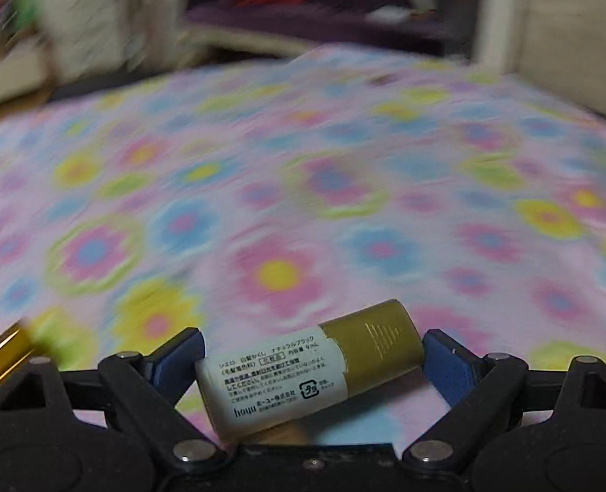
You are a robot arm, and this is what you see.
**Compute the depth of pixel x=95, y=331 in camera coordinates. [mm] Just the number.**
182

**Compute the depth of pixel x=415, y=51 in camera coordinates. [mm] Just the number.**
1047

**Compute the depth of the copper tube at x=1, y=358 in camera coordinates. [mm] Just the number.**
151

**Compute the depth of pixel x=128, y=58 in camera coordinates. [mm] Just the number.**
2114

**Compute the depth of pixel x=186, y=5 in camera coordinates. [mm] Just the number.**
1831

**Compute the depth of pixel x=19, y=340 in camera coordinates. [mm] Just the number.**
159

